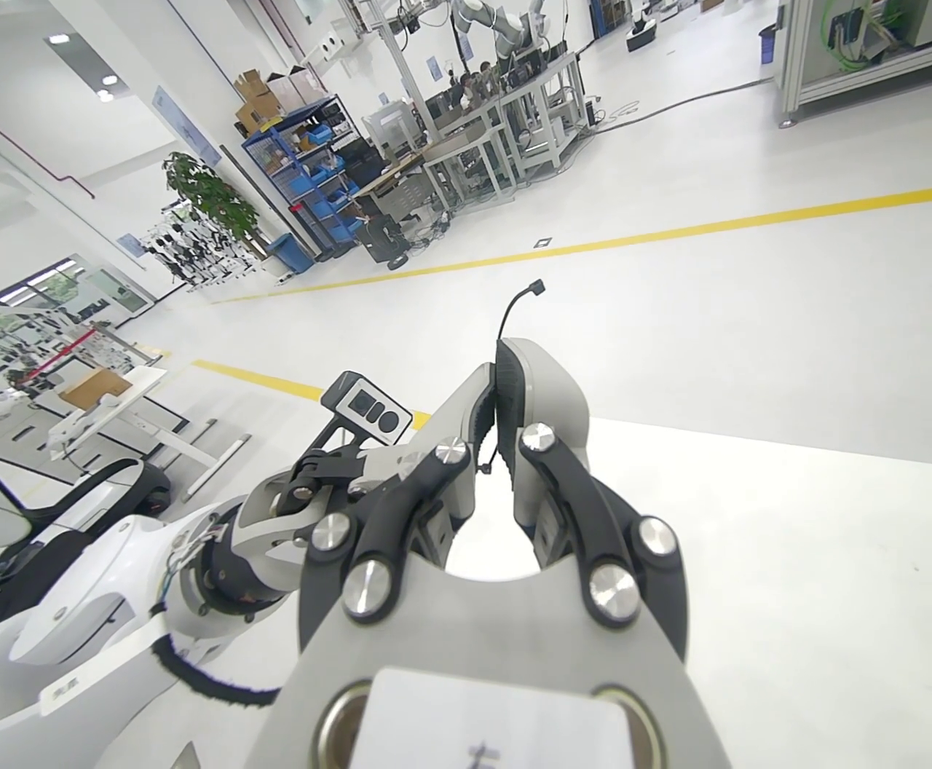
To slip past the potted plant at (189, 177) without contact, should the gripper travel along the left or right part of the frame? Answer in JSON. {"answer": "right"}
Panning which way, right or left, would carry the potted plant out of view before it ever reaches the centre? Answer in JSON. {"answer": "right"}
